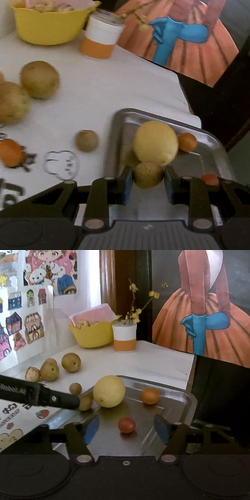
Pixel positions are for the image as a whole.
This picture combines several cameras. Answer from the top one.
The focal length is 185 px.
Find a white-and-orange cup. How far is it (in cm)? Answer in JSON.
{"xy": [102, 35], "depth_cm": 34.5}
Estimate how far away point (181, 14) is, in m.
0.63
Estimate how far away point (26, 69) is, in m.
0.20
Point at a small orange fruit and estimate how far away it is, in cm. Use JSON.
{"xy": [10, 152], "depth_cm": 14.3}
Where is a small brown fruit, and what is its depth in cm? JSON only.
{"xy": [148, 178], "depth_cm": 14.2}
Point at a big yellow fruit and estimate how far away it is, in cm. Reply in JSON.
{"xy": [155, 142], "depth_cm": 21.5}
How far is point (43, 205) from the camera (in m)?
0.07
